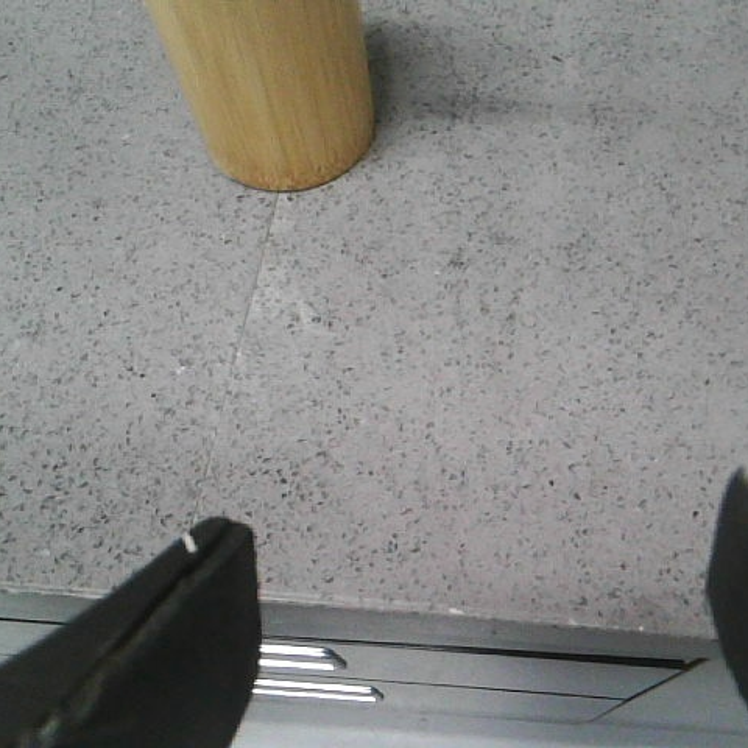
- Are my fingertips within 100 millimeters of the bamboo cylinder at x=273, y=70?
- no
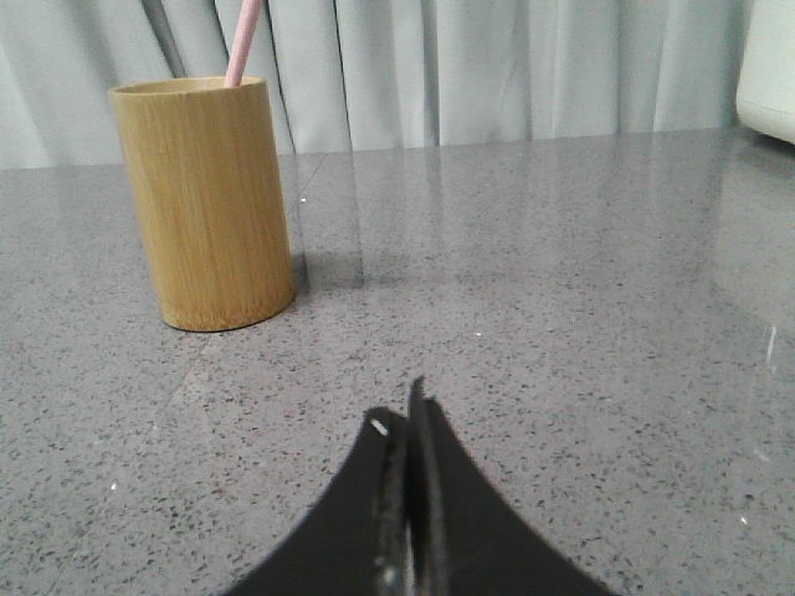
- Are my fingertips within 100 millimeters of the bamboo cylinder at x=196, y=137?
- no
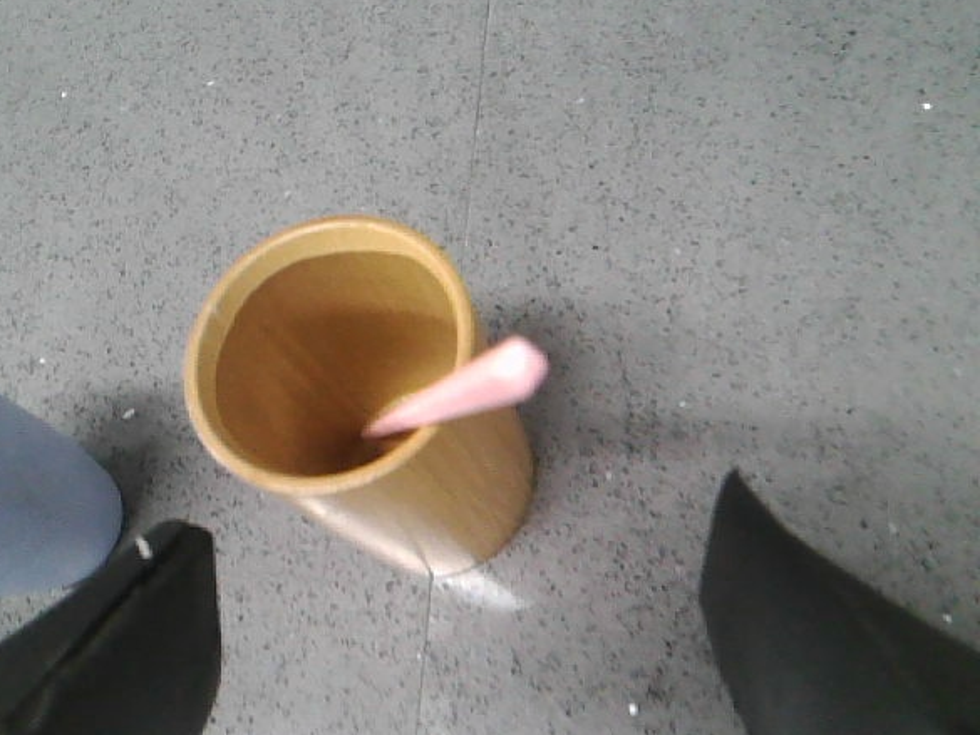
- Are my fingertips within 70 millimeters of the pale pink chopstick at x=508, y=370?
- yes
